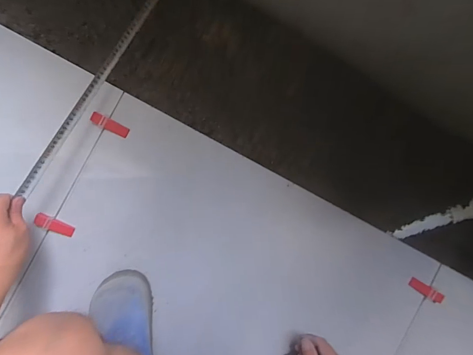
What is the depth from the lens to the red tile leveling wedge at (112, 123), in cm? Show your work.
Edges: (90, 115), (128, 134)
Real span parallel to the image plane ≈ 8.1 cm
Span in pixels = √((128 - 90)² + (134 - 115)²) = 42 px
Focal length ≈ 300 px
Distance from the camera = focal length × real span / span in pixels = 300 × 8.1 / 42 = 57.9 cm
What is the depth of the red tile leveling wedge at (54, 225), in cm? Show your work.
Edges: (34, 217), (73, 233)
Real span parallel to the image plane ≈ 8.2 cm
Span in pixels = √((73 - 34)² + (233 - 217)²) = 42 px
Distance from the camera = focal length × real span / span in pixels = 300 × 8.2 / 42 = 58.6 cm
